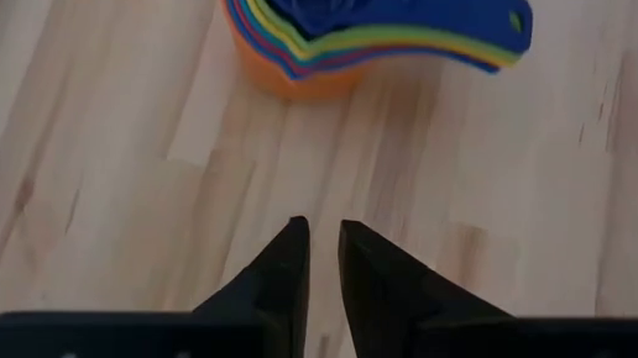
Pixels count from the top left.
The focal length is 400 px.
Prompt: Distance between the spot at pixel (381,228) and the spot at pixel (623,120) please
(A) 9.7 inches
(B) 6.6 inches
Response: B

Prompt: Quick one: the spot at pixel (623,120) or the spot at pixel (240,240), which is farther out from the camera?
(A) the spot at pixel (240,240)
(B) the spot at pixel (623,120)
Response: B

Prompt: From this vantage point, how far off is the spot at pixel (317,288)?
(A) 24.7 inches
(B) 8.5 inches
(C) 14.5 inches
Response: B

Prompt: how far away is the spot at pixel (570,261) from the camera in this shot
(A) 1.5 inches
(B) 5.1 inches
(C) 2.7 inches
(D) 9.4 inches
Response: D

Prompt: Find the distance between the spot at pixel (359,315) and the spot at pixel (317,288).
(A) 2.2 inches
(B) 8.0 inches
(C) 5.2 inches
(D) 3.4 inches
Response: C

